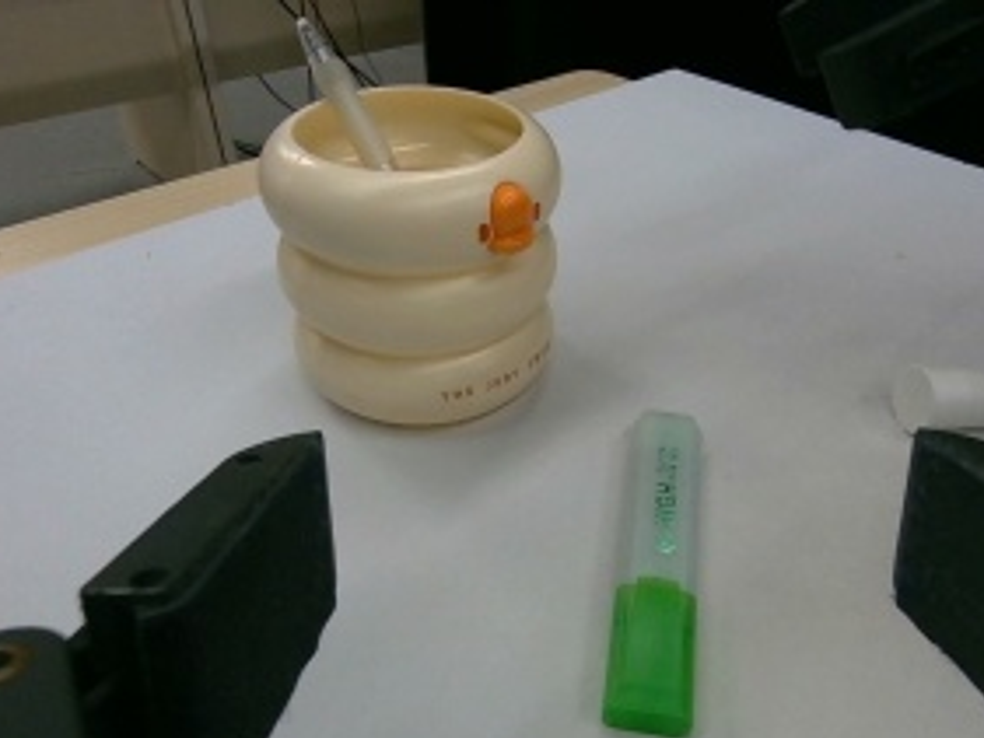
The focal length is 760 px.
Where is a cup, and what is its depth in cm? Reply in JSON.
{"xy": [414, 243], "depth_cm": 23.4}
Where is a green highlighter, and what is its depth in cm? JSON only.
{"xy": [653, 641], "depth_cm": 21.1}
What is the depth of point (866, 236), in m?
0.43
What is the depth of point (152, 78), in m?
1.50
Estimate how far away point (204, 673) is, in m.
0.07
